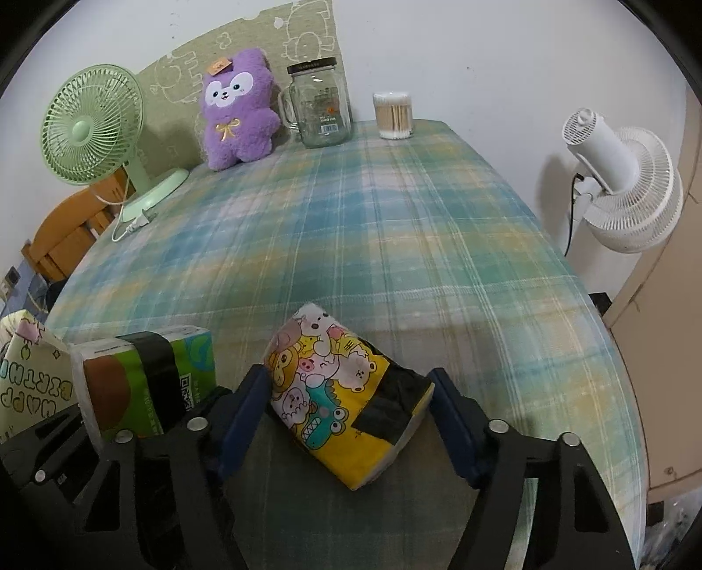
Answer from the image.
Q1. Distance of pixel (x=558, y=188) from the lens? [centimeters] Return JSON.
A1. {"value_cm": 48.3}

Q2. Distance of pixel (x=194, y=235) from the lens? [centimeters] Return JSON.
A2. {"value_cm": 25.7}

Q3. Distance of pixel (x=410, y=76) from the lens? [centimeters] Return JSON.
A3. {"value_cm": 34.9}

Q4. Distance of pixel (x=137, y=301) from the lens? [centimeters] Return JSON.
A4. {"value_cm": 20.5}

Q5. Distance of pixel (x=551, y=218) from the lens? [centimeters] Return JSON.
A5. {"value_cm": 55.3}

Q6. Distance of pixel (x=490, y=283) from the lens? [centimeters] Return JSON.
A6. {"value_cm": 15.4}

